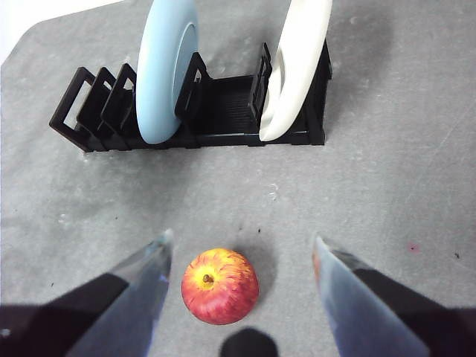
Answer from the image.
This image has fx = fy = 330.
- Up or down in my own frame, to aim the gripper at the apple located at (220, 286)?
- You'd move down.
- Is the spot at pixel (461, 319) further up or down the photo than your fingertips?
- In the photo, the spot at pixel (461, 319) appears further down.
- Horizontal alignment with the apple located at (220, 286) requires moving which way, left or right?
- Left, judging by the image.
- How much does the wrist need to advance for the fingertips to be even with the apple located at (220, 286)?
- Something like 5.3 in.
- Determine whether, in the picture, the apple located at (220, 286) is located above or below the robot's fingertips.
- In the picture, the apple located at (220, 286) is below the robot's fingertips.
